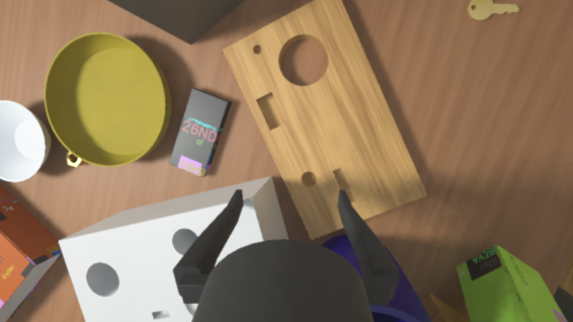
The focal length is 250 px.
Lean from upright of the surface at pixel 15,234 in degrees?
0
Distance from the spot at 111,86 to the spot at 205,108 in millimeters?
104
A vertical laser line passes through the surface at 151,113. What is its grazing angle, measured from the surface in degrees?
90
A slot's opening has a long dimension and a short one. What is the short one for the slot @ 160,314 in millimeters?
6
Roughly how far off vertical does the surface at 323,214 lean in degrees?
90
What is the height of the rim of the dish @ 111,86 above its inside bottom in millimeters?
19
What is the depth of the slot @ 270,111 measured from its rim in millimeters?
9
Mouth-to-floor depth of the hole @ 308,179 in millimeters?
9
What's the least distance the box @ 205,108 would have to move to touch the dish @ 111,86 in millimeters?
11
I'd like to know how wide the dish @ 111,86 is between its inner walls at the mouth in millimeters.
122
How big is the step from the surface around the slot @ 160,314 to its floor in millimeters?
5
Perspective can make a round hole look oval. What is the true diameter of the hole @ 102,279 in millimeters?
30
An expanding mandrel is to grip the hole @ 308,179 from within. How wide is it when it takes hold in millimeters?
15
